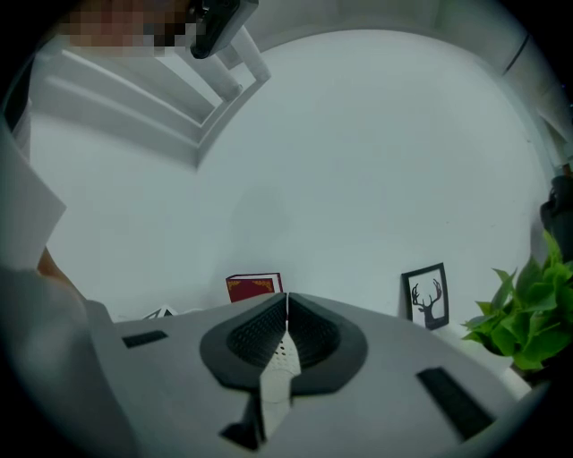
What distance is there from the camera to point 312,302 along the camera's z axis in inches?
3.38

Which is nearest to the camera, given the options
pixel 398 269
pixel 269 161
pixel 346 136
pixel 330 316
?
pixel 330 316

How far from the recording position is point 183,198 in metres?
0.536

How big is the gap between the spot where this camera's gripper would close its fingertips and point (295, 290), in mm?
355

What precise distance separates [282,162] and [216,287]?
0.595 m

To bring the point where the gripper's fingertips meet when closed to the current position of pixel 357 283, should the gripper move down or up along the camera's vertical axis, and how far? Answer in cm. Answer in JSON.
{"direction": "down", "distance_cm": 11.1}

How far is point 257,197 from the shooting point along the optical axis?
481 millimetres

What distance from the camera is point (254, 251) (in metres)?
0.479

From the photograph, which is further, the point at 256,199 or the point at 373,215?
the point at 256,199

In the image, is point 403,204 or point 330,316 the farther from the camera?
point 403,204

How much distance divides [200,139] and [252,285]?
84.2cm

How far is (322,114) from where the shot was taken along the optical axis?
0.406m

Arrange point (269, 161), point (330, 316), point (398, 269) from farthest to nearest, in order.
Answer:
point (269, 161) > point (398, 269) > point (330, 316)

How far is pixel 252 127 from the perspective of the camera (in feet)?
1.652

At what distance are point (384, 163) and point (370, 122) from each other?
0.162 meters

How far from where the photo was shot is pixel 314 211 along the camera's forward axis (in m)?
0.413

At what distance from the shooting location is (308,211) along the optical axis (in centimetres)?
41.9

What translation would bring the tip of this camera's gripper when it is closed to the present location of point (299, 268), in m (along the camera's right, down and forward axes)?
(0.044, 0.077, 0.318)

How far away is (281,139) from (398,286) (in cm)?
64.0

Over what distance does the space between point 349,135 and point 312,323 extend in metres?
0.515

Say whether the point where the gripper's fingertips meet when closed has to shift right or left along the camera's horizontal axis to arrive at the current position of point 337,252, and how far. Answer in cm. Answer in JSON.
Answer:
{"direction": "right", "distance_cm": 15.6}

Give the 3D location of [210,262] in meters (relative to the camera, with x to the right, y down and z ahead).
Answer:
(-0.349, 0.153, 0.554)

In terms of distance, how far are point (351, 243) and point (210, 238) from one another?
0.561 meters

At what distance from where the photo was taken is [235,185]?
1.694ft

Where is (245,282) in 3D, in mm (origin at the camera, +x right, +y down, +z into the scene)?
(-118, 150, 354)

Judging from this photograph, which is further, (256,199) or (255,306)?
(256,199)

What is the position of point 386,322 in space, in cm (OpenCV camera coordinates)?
(5.3, 5.1, 5.5)
